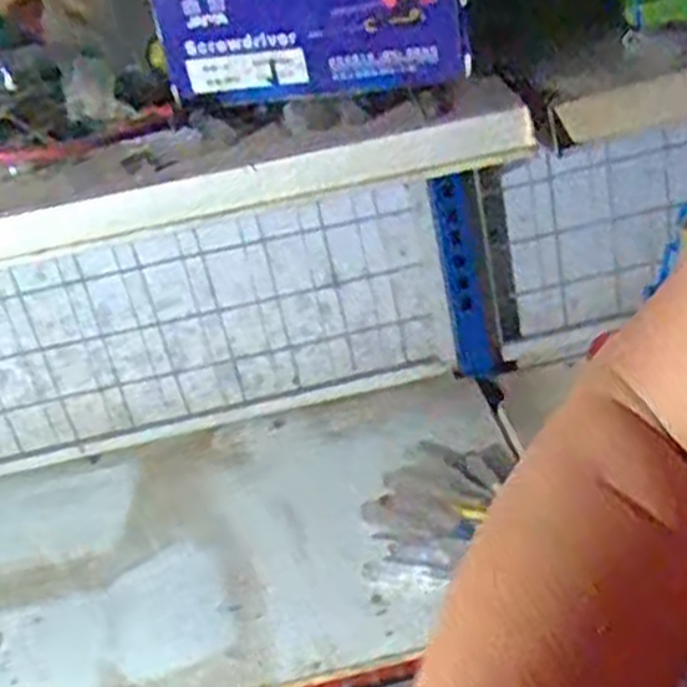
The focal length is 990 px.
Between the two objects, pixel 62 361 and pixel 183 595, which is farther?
pixel 62 361

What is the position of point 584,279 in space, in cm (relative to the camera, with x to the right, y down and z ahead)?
(26.4, -7.0, 107.0)

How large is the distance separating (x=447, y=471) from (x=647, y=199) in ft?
1.264

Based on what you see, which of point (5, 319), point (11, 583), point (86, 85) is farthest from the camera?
point (5, 319)

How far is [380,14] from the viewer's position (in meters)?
0.556

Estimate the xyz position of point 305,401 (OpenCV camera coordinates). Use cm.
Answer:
(-4.1, 6.3, 107.3)

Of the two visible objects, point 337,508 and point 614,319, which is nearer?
point 337,508

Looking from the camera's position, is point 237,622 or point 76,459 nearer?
point 237,622

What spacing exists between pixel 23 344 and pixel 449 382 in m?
0.444

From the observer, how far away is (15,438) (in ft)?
3.497

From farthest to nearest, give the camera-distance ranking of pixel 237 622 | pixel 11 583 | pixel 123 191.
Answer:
pixel 11 583
pixel 237 622
pixel 123 191

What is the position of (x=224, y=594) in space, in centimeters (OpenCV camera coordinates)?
(-9.8, 20.7, 82.0)

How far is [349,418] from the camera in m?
1.014

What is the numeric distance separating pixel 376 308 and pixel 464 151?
51.1 cm

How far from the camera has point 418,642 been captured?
721mm

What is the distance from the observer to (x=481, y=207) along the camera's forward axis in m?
1.033

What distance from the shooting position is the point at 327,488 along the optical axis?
91.2 cm

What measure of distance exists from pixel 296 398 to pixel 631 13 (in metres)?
0.570

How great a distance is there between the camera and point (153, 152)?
59.2 cm

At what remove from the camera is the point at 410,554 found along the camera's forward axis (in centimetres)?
80.2

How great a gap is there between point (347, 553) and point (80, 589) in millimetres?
230

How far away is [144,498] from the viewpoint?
0.947m

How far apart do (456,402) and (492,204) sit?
0.213 m
